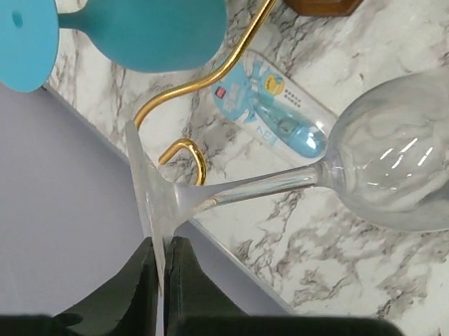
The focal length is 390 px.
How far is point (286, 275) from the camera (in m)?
0.492
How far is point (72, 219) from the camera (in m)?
0.524
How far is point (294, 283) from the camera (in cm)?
48.9
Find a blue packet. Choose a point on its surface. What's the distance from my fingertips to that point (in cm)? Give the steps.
Where the fingertips would meet: at (165, 246), depth ≈ 14.9 cm
Blue packet: at (276, 103), depth ≈ 41.8 cm
Ahead = object depth - fingertip depth = 41.8 - 14.9 = 26.9 cm
Right of the fingertips ≈ 10.5 cm
Down from the fingertips ≈ -12.0 cm
Distance = √(ahead² + right² + down²) = √(26.9² + 10.5² + (-12.0)²) = 31.3 cm
